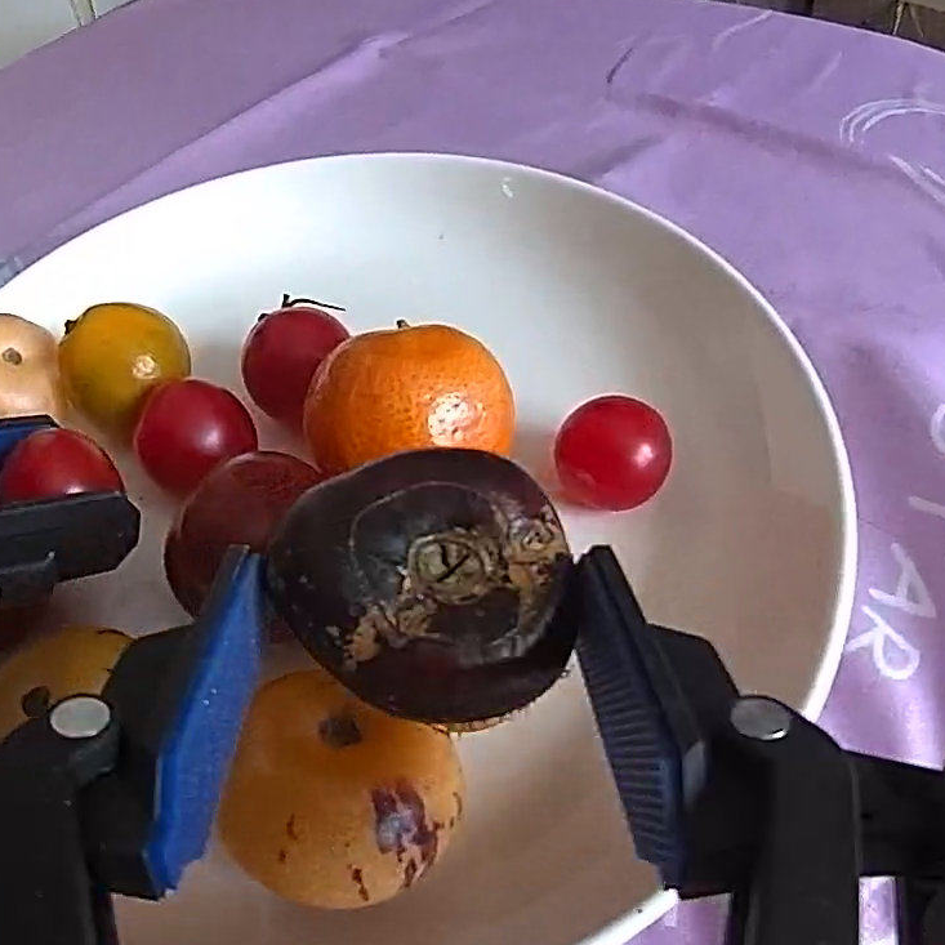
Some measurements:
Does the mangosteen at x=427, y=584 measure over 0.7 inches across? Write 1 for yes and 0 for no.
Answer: 1
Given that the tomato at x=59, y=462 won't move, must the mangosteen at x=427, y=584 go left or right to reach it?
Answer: left
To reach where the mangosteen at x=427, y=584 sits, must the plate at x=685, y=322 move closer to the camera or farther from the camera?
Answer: closer
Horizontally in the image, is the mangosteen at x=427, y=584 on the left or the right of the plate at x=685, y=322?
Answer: left
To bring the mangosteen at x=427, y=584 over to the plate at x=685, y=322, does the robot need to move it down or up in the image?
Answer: up
